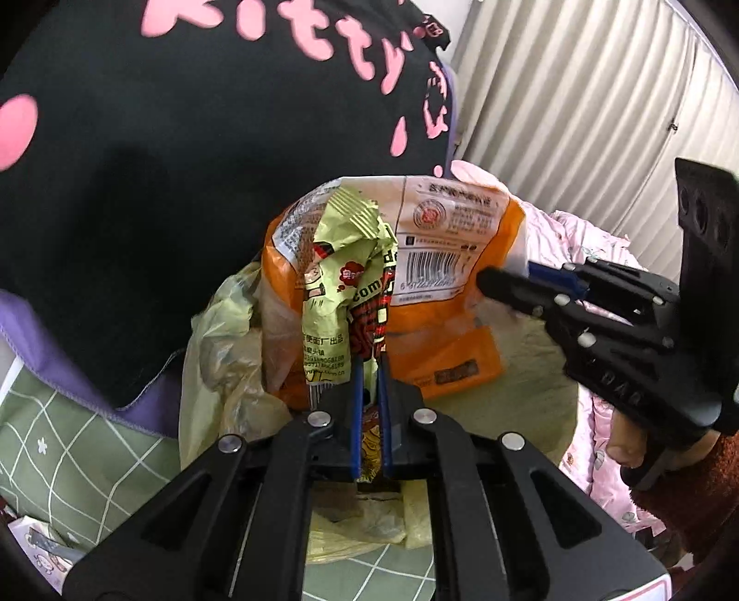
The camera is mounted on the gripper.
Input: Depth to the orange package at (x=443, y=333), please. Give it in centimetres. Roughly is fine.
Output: About 17 centimetres.
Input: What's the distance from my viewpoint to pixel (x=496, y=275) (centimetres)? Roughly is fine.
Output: 14 centimetres from the camera.
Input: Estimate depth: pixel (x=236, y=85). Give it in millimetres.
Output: Pixel (x=236, y=85) sits about 115 millimetres away.
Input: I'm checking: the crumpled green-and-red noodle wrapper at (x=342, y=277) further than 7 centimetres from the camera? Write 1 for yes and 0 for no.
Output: 1
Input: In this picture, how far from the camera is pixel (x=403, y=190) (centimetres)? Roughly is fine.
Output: Looks like 12 centimetres.
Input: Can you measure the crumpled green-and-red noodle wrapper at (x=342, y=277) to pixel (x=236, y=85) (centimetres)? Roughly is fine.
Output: The distance is about 13 centimetres.
